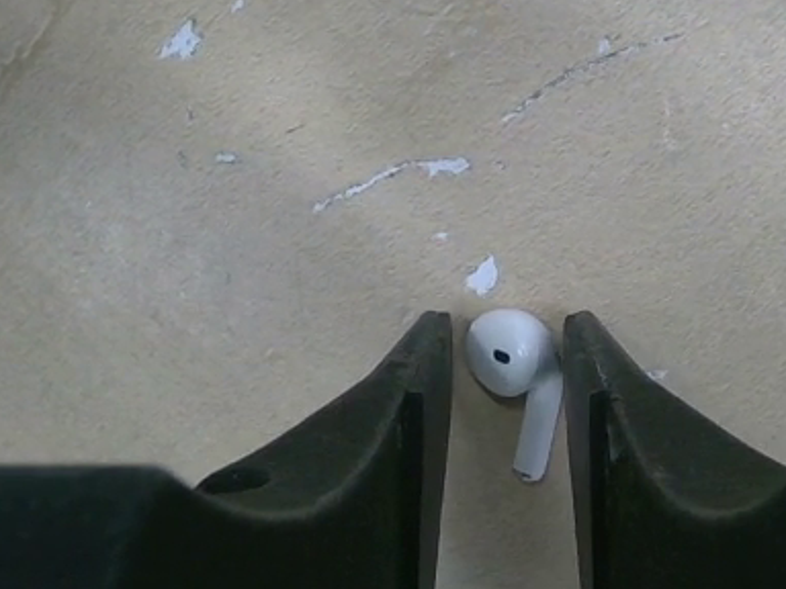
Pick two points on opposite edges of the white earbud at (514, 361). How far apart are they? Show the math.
Real size ≈ 2.9 cm
Endpoints: (492, 311), (552, 447)
Apparent size = √((552 − 492)² + (447 − 311)²) = 149 px
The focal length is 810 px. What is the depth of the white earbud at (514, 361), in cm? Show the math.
Depth = focal length × real size / apparent size = 810 × 2.9 / 149 = 15.8 cm
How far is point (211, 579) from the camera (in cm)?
4.4
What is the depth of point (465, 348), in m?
0.154
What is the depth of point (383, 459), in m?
0.082
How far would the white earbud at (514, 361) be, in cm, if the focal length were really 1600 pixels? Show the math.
Depth = focal length × real size / apparent size = 1600 × 2.9 / 149 = 31.1 cm
